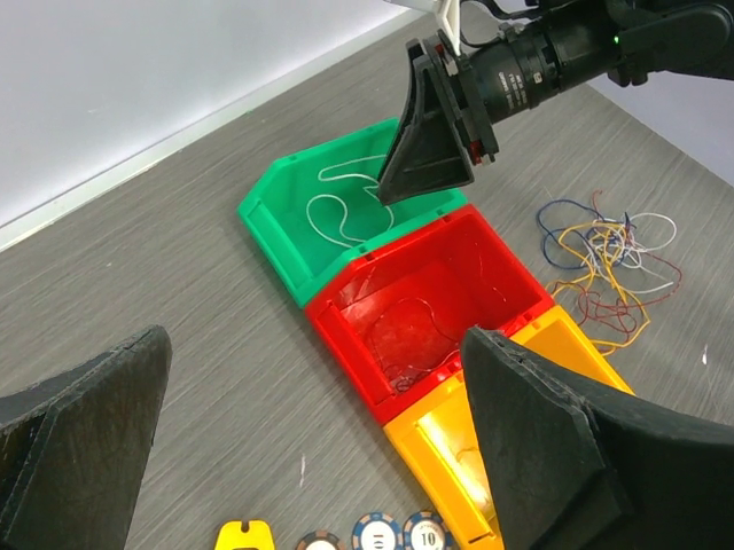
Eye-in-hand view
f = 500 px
1. Less than 60 centimeters from the camera: is that where point (406, 300) is?
yes
2. Give me the depth of point (67, 356).
39.8 centimeters
3. What distance separates point (202, 126) from the camera?
55.4 centimeters
4. At what distance from the camera does point (93, 102) appear?
44.3 centimeters
